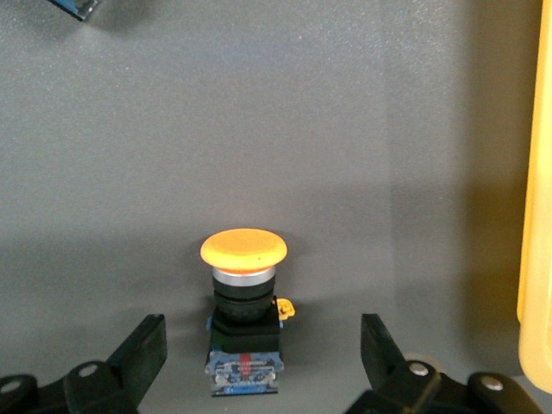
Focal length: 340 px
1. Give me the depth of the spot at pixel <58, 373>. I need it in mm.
176
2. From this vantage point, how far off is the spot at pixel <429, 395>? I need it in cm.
9.4
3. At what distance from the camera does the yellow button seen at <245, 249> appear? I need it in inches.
5.9
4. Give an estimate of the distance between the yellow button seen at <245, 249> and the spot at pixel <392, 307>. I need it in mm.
96
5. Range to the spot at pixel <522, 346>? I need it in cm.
17.1
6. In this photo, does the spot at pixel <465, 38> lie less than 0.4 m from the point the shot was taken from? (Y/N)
Y
